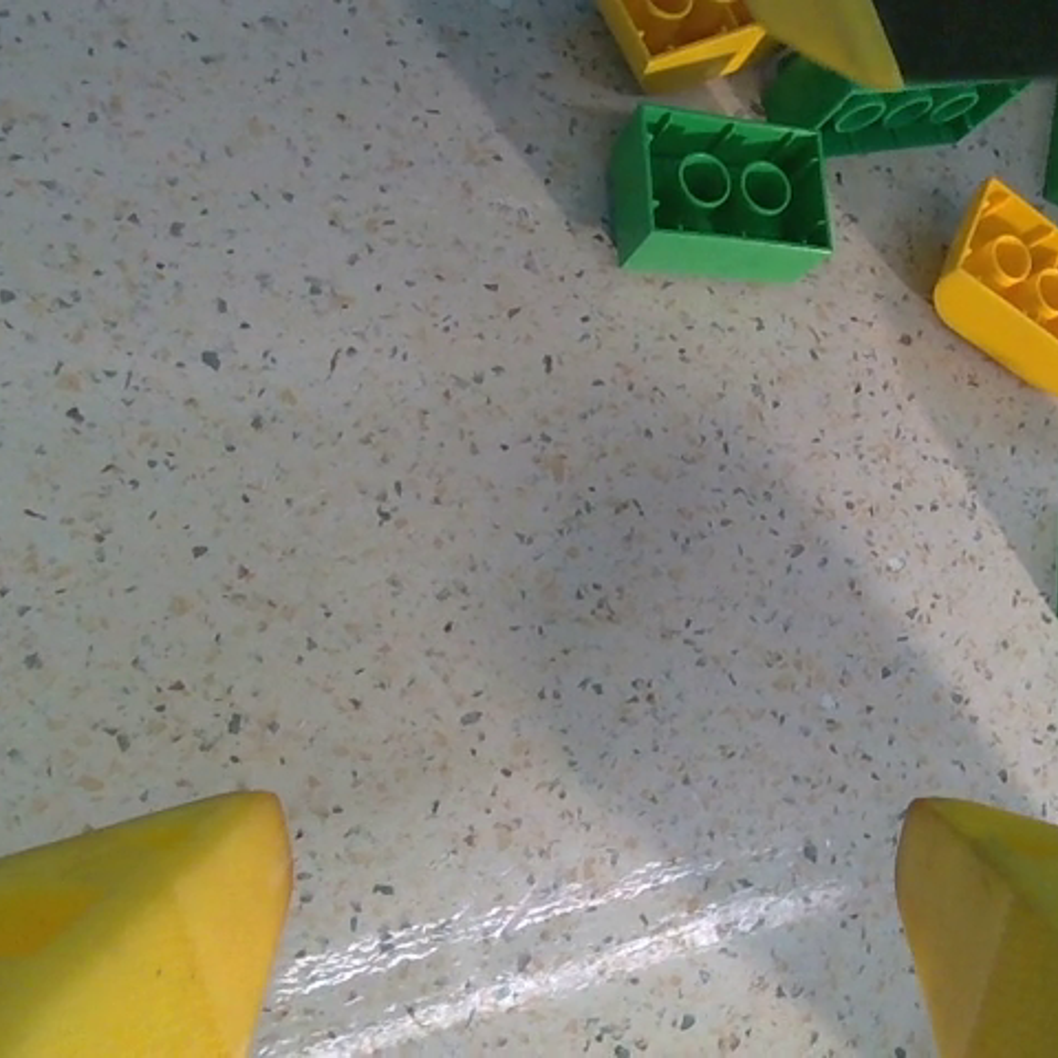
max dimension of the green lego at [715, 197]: 5 centimeters
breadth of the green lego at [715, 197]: 4 centimeters
